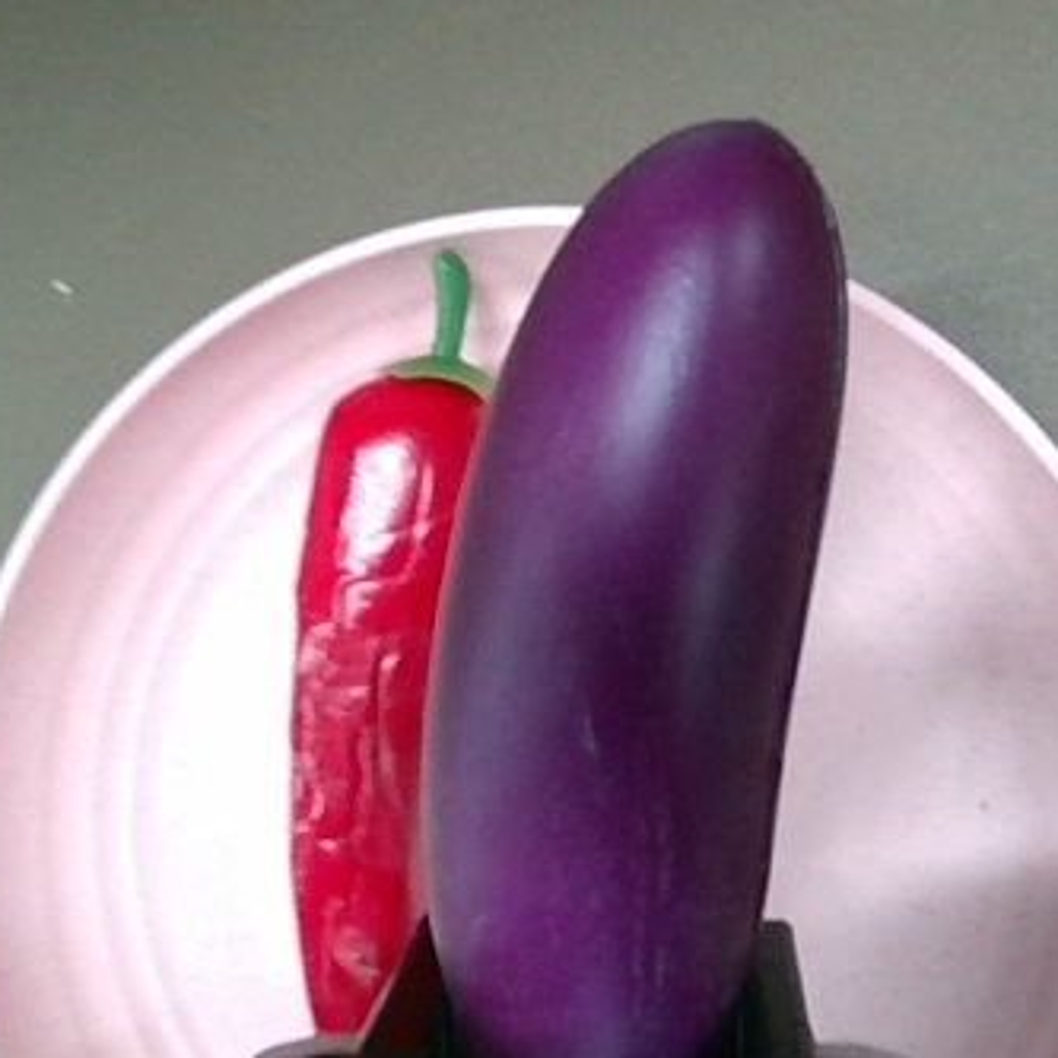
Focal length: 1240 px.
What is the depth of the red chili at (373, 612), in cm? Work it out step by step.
Actual size ≈ 10.8 cm
Edges: (314, 1017), (411, 360)
Apparent size = √((411 - 314)² + (1017 - 360)²) = 664 px
Depth = focal length · actual size / apparent size = 1240 · 10.8 / 664 = 20.2 cm
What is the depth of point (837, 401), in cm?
12.3
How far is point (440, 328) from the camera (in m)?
0.192
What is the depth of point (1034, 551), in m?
0.184
